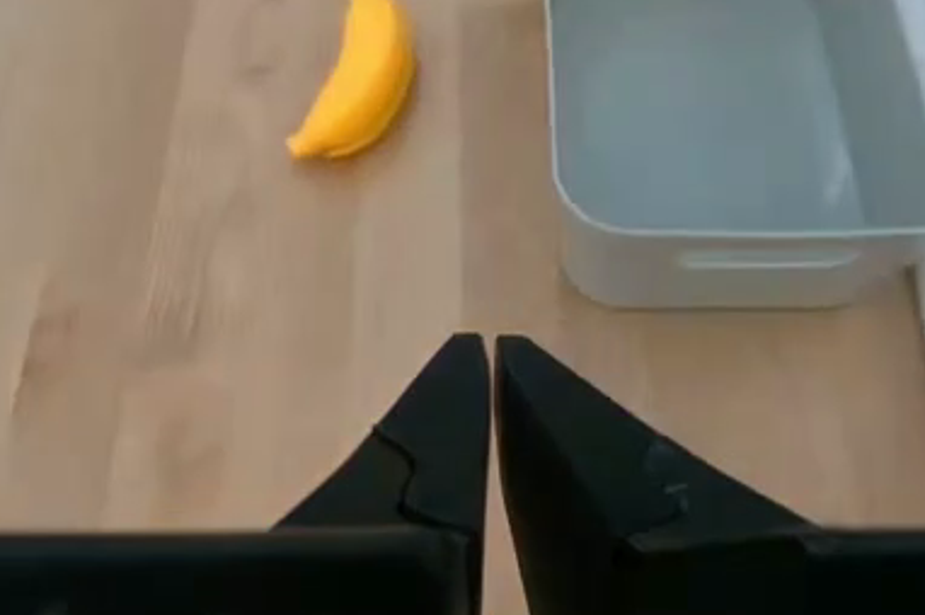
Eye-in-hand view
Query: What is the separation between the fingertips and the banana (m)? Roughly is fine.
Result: 0.25 m.
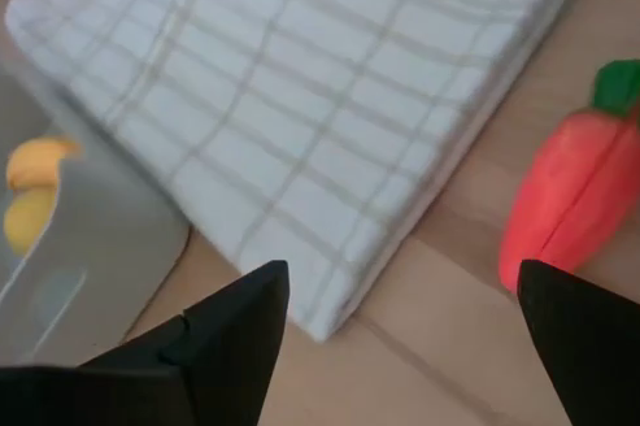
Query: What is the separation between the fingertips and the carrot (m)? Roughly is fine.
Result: 0.07 m.
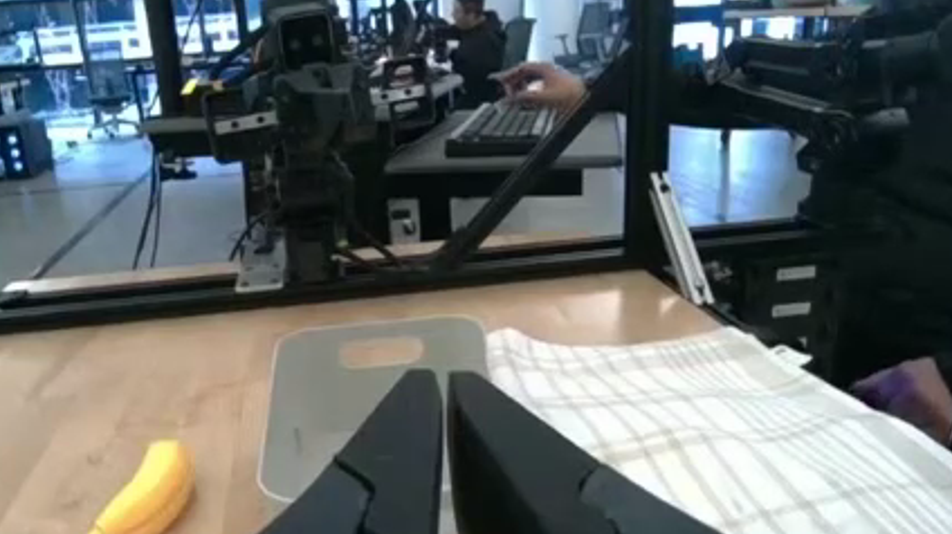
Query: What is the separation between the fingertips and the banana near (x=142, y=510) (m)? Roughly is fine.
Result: 0.35 m.
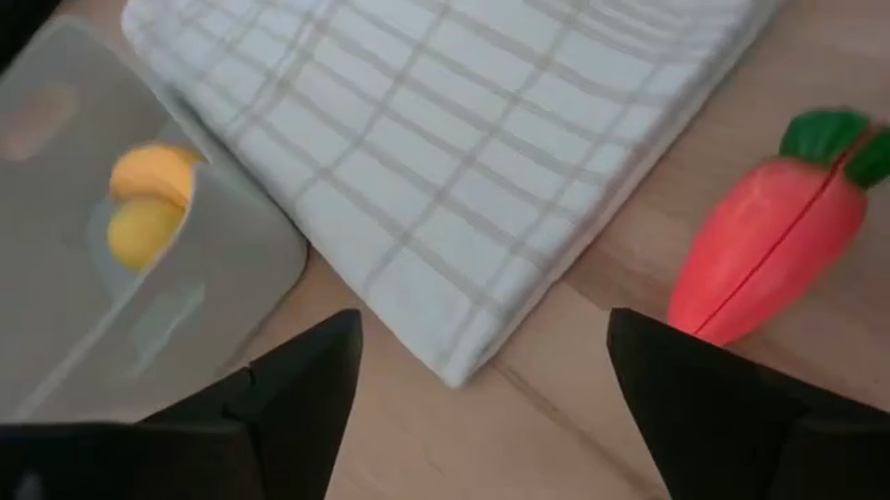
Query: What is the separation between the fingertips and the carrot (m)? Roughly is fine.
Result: 0.10 m.
